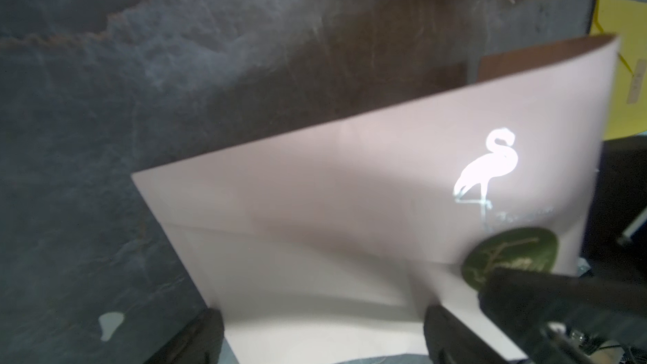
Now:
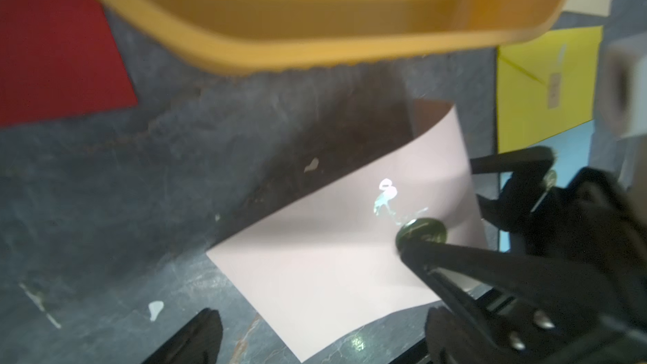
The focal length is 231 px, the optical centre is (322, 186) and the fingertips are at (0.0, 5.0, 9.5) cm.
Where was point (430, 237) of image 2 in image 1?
[530, 264]
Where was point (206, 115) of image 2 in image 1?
[208, 22]
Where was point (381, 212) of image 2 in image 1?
[466, 199]
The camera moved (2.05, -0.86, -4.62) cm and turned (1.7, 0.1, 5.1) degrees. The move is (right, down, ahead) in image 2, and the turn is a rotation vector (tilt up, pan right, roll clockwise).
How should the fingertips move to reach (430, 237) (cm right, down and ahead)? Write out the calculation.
Match in image 1: (530, 264)
Lens distortion: small
With the camera's turn undone = (530, 264) rotated by (-1.7, -0.1, -5.1) degrees = (538, 253)
Parallax in x = 538 - 430 = 108 px
Pixels from centre = 538 - 322 = 216 px
Depth = (focal length * move right - pixels from centre * move ahead) / parallax = (231 * 2.05 - 216 * (-4.62)) / 108 = (473.55 - (-997.92)) / 108 = 1471.47 / 108 = 13.6 cm
Right of the camera ~ 6.4 cm
Down from the camera ~ 2.8 cm
From the fingertips = (right, down, depth) - fingertips = (6.4, 2.8, 13.6) - (0.0, 5.0, 9.5) = (6.4, -2.2, 4.1) cm
Between the fingers? no
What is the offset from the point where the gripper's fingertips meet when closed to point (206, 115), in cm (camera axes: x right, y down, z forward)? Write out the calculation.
Match in image 1: (208, 22)
Lens distortion: small
With the camera's turn undone = (208, 22) rotated by (-1.7, -0.1, -5.1) degrees = (196, 42)
Parallax in y = 42 - 115 = -73 px
Pixels from centre = 42 - 186 = -144 px
Depth = (focal length * move down - pixels from centre * move ahead) / parallax = (231 * (-0.86) - (-144) * (-4.62)) / (-73) = (-198.66 - 665.28) / (-73) = -863.94 / (-73) = 11.8 cm
Right of the camera ~ -5.9 cm
Down from the camera ~ -3.4 cm
From the fingertips = (right, down, depth) - fingertips = (-5.9, -3.4, 11.8) - (0.0, 5.0, 9.5) = (-5.9, -8.4, 2.3) cm
Between the fingers? no
